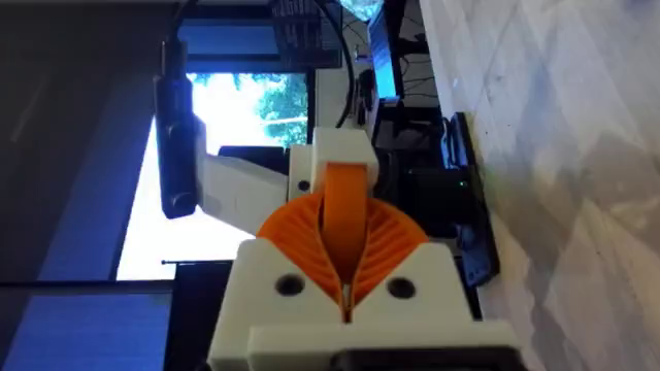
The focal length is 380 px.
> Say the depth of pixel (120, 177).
274.7 centimeters
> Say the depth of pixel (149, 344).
230.6 centimeters
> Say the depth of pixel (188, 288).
213.4 centimeters
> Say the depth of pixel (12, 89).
299.0 centimeters
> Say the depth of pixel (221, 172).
30.9 centimeters
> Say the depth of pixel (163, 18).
325.7 centimeters
